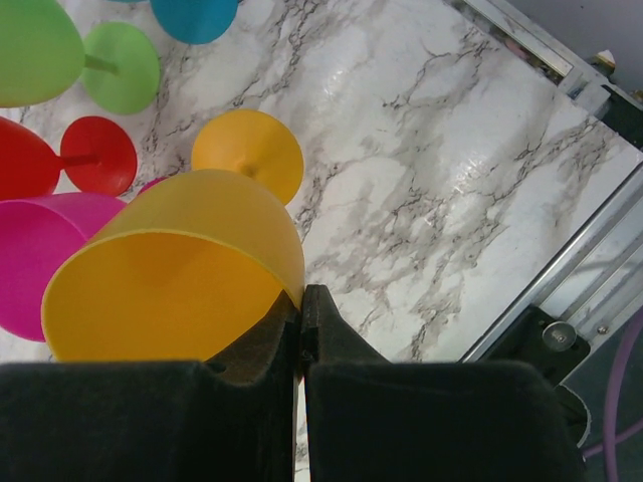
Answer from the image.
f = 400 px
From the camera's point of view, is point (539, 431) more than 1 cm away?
Yes.

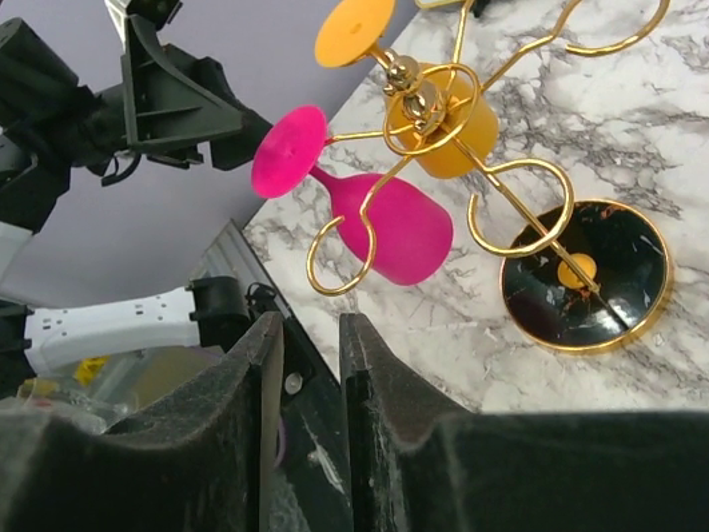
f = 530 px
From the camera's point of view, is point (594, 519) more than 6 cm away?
No.

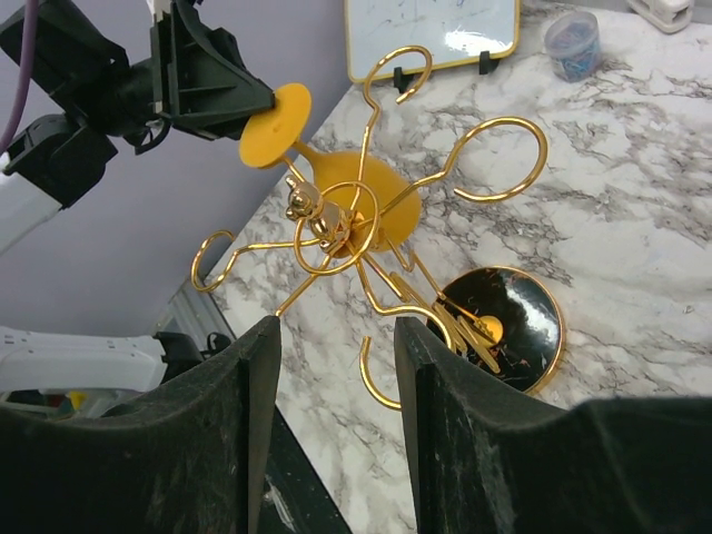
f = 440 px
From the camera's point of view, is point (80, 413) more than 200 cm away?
No.

